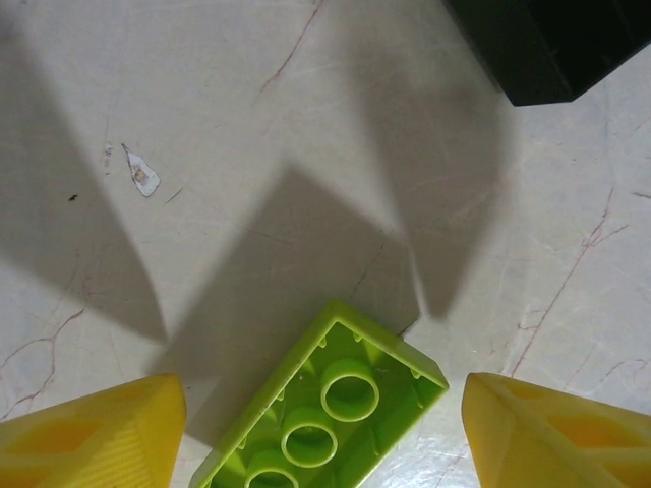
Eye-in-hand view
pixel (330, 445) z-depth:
95mm
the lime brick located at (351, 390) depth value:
93mm
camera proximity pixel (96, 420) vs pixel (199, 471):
pixel (96, 420)
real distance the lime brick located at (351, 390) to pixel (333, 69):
71mm
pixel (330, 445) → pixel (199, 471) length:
37mm
